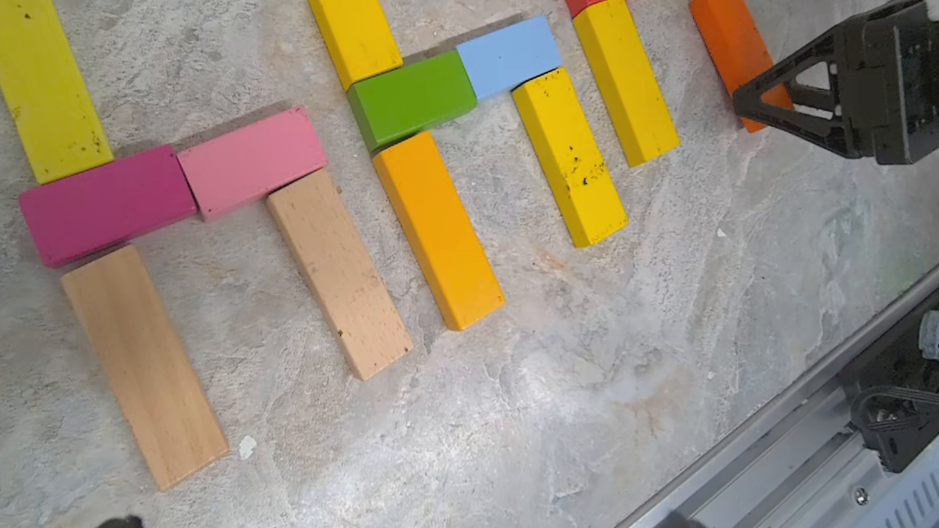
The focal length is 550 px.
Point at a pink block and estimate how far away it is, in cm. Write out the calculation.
Location: (251, 162)
Edge pixels: (189, 187), (318, 135)
Size in pixels = √((318 - 189)² + (187 - 135)²) = 139 px
True size ≈ 6.1 cm
Distance from the camera = focal length · true size / size in pixels = 550 · 6.1 / 139 = 24.1 cm
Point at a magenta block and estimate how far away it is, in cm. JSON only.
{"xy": [104, 205], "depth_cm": 22.3}
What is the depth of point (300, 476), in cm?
24.3
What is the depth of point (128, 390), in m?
0.22
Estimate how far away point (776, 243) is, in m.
0.36
